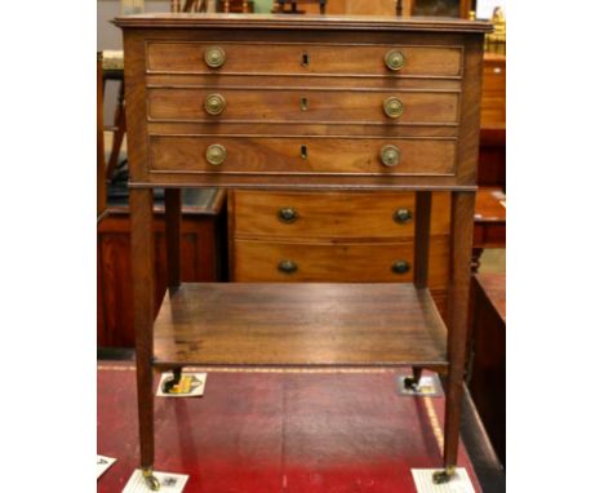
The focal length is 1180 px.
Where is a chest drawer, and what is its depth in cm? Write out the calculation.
Location: (302, 60)
Edge pixels: (147, 57), (460, 62)
Size in pixels = sqrt((460 - 147)^2 + (62 - 57)^2) = 313 px
Actual size: about 45.5 cm
Distance from the camera = focal length * actual size / size in pixels = 1180 * 45.5 / 313 = 171.5 cm
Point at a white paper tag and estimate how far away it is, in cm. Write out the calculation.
Location: (183, 386)
Edge pixels: (158, 389), (204, 382)
Size in pixels = sqrt((204 - 158)^2 + (389 - 382)^2) = 47 px
Actual size: about 8.6 cm
Distance from the camera = focal length * actual size / size in pixels = 1180 * 8.6 / 47 = 215.9 cm
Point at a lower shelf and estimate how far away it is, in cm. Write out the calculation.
Location: (298, 327)
Edge pixels: (156, 324), (445, 329)
Size in pixels = sqrt((445 - 156)^2 + (329 - 324)^2) = 289 px
Actual size: about 48.6 cm
Distance from the camera = focal length * actual size / size in pixels = 1180 * 48.6 / 289 = 198.4 cm
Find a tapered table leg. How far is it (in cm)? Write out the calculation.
Location: (143, 319)
Edge pixels: (141, 190), (151, 487)
Size in pixels = sqrt((151 - 141)^2 + (487 - 190)^2) = 297 px
Actual size: about 45.7 cm
Distance from the camera = focal length * actual size / size in pixels = 1180 * 45.7 / 297 = 181.6 cm
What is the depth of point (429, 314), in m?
2.029
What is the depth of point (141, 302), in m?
1.824
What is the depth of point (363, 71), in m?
1.721
